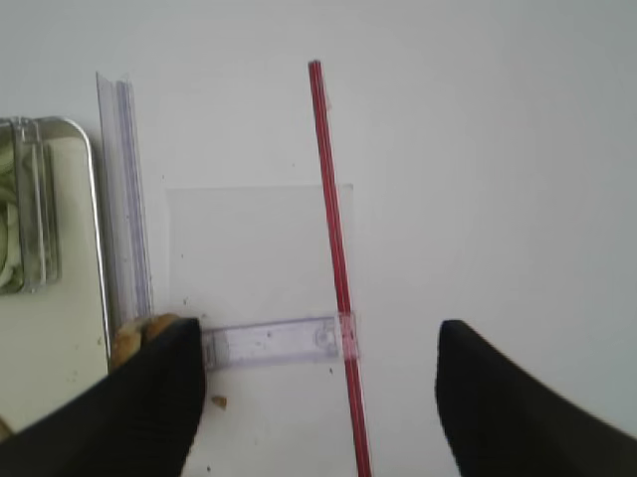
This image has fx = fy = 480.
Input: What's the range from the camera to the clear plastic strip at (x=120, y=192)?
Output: 41.2 centimetres
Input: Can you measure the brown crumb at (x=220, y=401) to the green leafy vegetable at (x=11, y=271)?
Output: 19.2 centimetres
